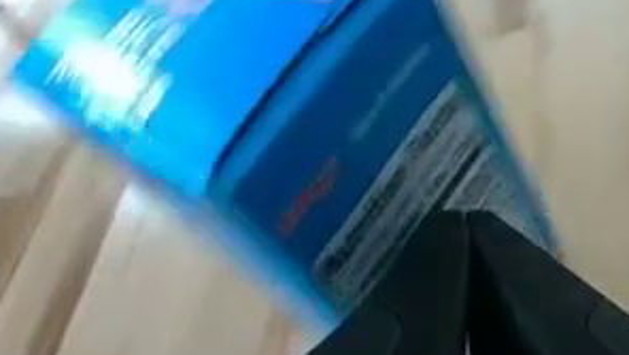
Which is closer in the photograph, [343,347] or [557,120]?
[343,347]

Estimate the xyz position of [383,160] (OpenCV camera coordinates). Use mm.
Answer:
(10, -3, 102)

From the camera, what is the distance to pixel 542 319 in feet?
0.225

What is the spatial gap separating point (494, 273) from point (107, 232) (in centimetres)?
23.4

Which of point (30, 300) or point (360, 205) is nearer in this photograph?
point (360, 205)

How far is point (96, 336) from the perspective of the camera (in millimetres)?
258

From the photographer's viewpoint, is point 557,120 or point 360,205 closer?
point 360,205

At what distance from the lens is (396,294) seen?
7.5 cm

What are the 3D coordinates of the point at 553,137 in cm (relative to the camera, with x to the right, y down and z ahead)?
(7.5, -1.3, 20.9)

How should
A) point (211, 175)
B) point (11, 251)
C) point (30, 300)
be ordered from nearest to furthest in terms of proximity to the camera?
point (211, 175)
point (30, 300)
point (11, 251)

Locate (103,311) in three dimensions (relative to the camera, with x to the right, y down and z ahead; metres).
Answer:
(-0.075, 0.048, 0.264)

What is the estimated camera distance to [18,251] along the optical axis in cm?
31.4

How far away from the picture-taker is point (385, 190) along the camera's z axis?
104 mm

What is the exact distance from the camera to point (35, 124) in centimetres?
37.9

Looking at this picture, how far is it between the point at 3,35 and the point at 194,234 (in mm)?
295

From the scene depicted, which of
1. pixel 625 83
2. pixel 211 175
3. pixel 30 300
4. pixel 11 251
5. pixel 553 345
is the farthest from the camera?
pixel 11 251

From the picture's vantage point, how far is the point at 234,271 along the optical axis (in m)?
0.244

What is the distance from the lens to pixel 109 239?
28.9cm

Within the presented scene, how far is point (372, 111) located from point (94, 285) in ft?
0.671

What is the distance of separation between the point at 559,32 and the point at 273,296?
0.440 feet

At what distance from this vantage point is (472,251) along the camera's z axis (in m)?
0.089

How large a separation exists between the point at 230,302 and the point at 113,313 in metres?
0.050

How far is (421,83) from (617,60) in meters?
0.141
